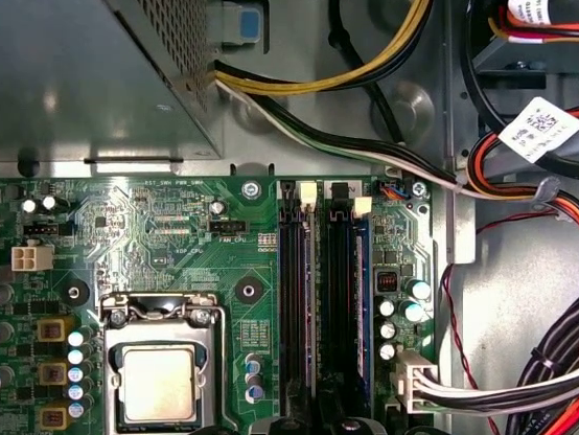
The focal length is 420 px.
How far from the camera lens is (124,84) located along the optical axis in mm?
95

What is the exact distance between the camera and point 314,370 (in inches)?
6.25

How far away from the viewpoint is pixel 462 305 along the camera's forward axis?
0.193m

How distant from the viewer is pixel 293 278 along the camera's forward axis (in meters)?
0.163

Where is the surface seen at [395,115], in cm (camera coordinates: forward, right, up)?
(19.4, 4.9, 4.7)

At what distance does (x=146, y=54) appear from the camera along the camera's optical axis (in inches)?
3.19

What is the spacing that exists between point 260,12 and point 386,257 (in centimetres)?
12.6

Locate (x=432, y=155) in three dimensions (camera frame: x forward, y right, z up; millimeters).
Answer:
(192, 66, 29)

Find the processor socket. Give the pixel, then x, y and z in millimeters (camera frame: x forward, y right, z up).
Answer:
(157, 381), at (169, -55, -68)

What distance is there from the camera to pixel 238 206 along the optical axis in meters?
0.179

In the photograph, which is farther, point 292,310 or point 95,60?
point 292,310

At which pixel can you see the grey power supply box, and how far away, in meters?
(79, 73), 0.089 meters

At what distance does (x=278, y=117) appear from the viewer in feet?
0.565

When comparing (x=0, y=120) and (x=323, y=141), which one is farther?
(x=323, y=141)

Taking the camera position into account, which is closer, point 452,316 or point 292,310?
point 292,310

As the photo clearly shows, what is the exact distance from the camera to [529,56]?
0.567 feet

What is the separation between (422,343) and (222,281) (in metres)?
0.089

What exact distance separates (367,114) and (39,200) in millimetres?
148

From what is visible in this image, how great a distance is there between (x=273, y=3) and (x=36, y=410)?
21.0cm
